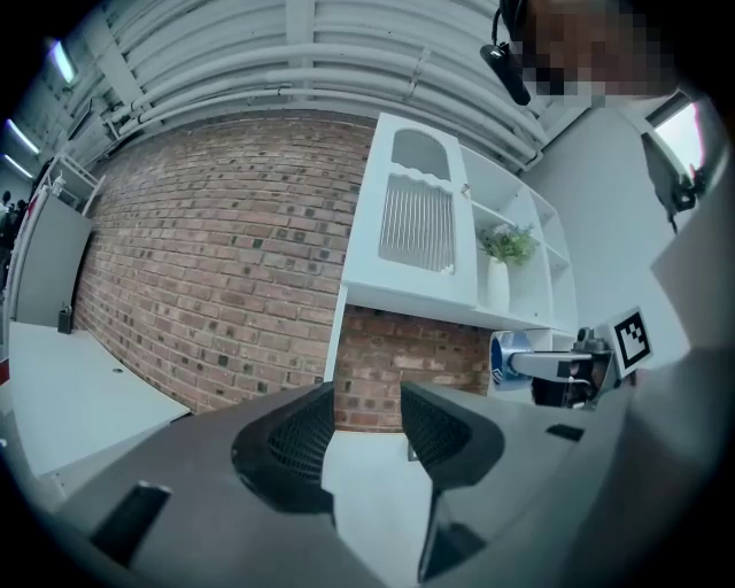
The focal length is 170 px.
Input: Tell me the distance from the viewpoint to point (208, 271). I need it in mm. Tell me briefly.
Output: Point (208, 271) appears at a camera distance of 569mm.
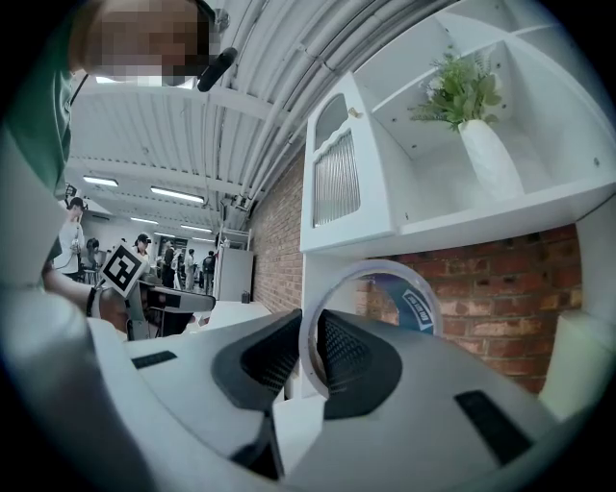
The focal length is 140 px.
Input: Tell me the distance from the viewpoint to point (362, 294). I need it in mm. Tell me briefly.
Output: Point (362, 294) appears at a camera distance of 605mm.
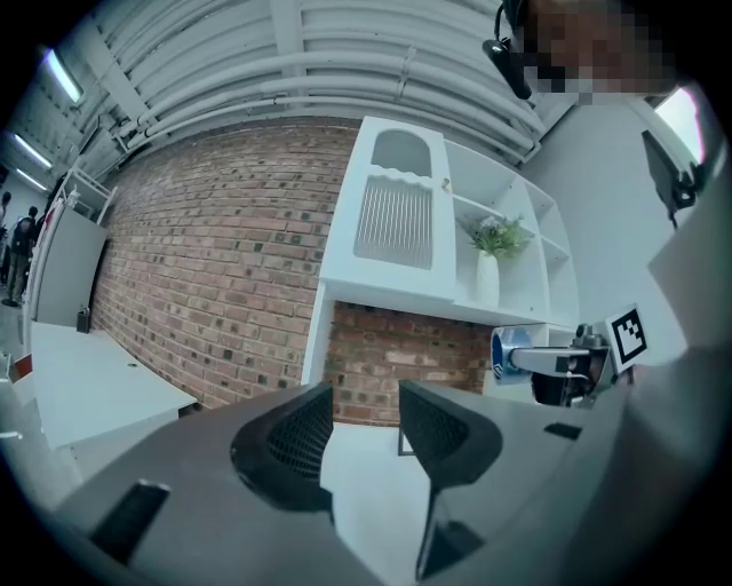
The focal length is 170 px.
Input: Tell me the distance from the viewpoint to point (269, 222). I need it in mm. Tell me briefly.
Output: Point (269, 222) appears at a camera distance of 710mm.
